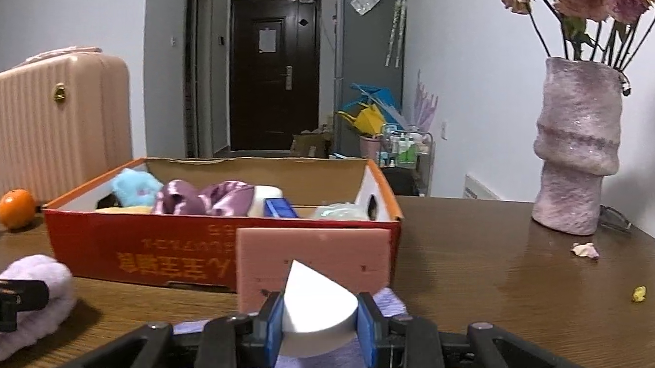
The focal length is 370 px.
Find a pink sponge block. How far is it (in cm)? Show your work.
Position in the image: (265, 251)
Edges: (237, 270), (389, 270)
Size in the image = 389 - 237 = 152 px
Actual size ≈ 9.9 cm
Depth = focal length × actual size / size in the image = 370 × 9.9 / 152 = 24.1 cm
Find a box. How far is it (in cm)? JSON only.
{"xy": [186, 251], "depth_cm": 27.8}
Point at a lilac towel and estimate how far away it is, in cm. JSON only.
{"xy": [36, 325], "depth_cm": 19.7}
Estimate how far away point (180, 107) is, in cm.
317.7
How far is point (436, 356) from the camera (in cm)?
7.6
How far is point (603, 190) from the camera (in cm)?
57.2
